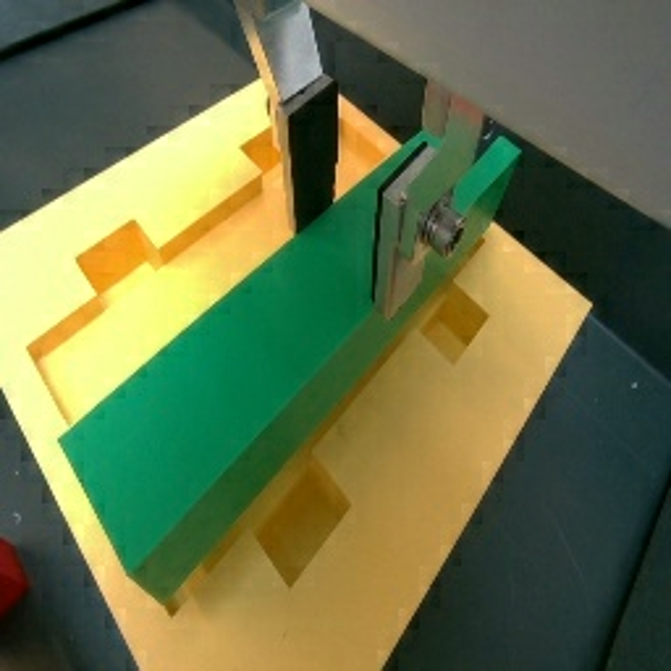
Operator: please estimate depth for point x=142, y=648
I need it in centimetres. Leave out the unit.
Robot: 13.3
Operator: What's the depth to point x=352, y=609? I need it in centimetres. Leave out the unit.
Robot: 14.2
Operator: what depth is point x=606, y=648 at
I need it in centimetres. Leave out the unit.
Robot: 19.2
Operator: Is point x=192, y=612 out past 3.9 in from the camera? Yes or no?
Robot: yes
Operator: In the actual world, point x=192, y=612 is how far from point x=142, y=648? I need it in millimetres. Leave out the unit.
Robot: 17
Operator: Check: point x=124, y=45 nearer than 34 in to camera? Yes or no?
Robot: yes
